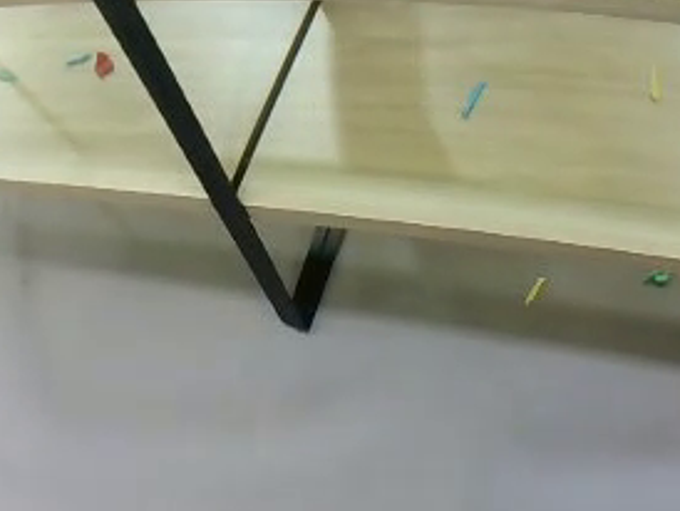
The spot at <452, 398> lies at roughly 62.0 cm from the camera.
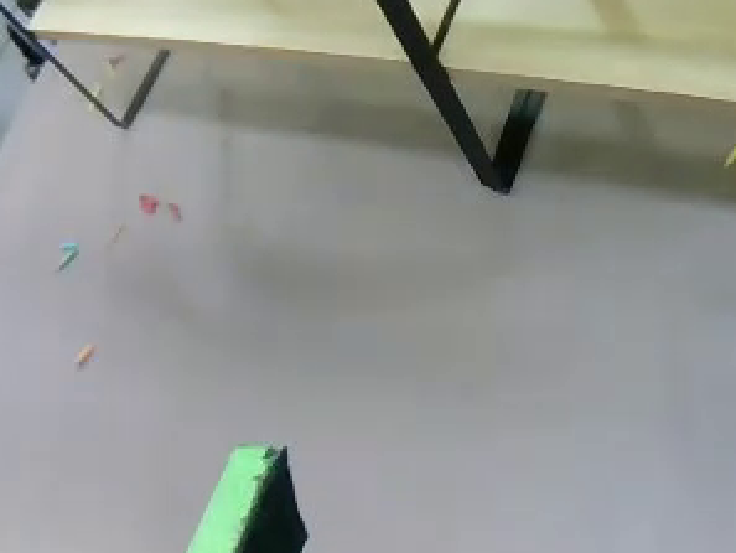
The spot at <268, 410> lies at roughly 68.0 cm from the camera.
